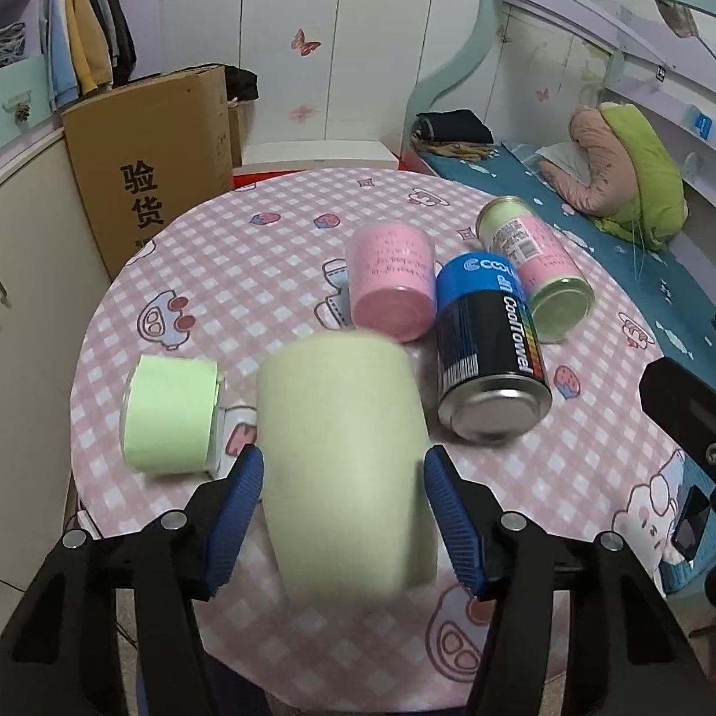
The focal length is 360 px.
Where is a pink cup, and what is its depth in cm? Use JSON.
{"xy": [389, 259], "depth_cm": 22.5}
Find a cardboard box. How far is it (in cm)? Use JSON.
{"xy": [148, 146], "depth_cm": 73.0}
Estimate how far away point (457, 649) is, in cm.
12.9
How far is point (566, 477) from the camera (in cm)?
19.1
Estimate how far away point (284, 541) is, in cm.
12.0
